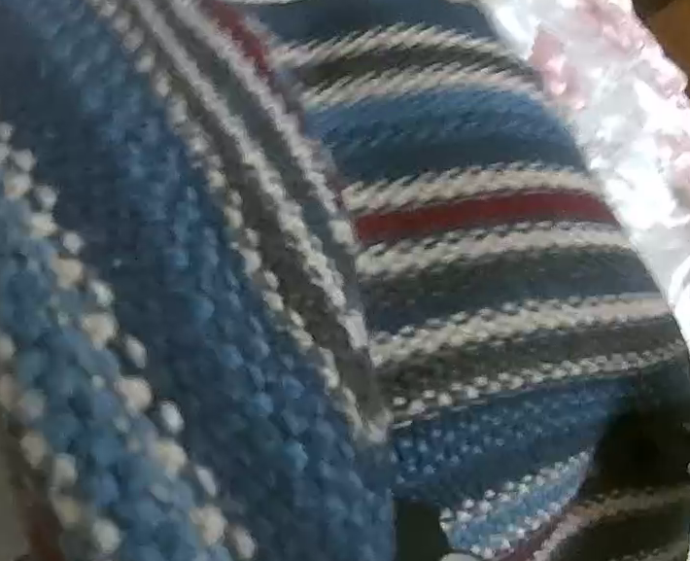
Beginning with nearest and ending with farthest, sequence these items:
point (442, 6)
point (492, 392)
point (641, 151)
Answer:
point (492, 392)
point (442, 6)
point (641, 151)

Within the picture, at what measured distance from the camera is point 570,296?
0.173m

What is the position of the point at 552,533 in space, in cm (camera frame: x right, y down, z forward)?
(6.3, 7.2, 15.7)

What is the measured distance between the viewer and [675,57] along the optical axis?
151.7cm

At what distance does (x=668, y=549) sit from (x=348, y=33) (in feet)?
0.723

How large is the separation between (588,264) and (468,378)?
6.2cm

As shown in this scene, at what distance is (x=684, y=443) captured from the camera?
7.20 inches

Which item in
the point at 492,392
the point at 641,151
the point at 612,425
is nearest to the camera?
the point at 492,392

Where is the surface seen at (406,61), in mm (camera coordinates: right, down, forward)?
(23, -74, 195)

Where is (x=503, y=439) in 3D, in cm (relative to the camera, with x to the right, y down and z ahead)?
(4.2, 4.1, 14.9)

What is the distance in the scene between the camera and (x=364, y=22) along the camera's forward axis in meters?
0.199

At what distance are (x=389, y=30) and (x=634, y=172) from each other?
31.0 cm

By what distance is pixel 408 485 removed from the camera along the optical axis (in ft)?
0.428

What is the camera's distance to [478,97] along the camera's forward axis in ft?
0.646

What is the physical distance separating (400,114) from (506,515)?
0.122 meters

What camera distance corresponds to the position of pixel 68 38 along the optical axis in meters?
0.106

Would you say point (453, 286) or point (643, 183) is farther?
point (643, 183)

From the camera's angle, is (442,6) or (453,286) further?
(442,6)

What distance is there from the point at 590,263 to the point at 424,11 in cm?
11.0

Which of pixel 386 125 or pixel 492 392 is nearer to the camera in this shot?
pixel 492 392

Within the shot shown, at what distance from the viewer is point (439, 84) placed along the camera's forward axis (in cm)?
19.4

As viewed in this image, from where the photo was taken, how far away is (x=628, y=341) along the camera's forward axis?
17.8cm
